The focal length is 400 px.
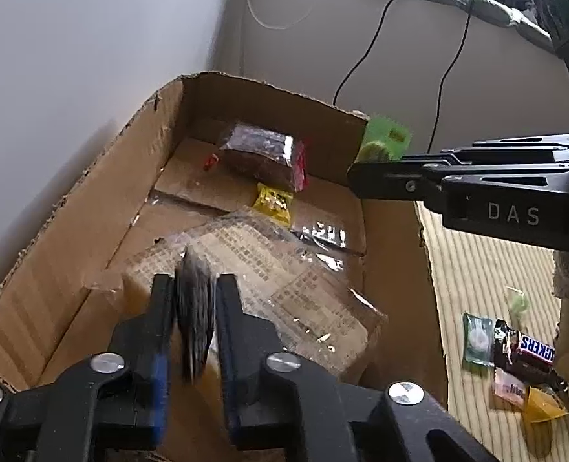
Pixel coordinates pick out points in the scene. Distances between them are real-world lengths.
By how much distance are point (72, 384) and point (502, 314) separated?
312 millimetres

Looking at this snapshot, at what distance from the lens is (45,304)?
144 millimetres

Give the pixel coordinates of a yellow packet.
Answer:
(542, 404)

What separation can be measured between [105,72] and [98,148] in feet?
0.179

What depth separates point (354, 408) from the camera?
0.259 ft

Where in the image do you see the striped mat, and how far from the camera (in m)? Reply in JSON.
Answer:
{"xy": [493, 272], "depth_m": 0.318}

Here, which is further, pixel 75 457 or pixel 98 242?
pixel 98 242

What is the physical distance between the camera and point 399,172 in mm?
178

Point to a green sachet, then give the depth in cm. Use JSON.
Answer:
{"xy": [478, 340], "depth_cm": 25.1}

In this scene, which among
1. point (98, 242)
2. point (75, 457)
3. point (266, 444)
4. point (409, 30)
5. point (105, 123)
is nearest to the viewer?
point (75, 457)

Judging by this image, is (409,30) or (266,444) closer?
(266,444)

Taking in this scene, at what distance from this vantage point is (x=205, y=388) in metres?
0.147

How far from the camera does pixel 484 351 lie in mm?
247

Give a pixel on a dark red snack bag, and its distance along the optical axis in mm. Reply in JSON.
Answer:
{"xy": [264, 152], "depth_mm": 266}

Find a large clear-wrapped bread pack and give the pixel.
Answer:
(299, 291)

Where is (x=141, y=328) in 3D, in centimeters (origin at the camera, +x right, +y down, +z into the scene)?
(-3.5, 2.5, 9.3)

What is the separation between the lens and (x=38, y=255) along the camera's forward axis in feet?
0.439

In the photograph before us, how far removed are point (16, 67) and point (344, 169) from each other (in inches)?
9.93

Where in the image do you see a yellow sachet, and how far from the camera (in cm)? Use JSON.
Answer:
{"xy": [275, 202], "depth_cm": 26.2}

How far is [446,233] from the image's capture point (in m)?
0.332

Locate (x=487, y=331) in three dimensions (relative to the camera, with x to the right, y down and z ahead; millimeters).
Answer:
(152, 75, 259)

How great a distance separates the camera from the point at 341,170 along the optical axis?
0.320 m

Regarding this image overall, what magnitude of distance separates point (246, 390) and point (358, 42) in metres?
0.607
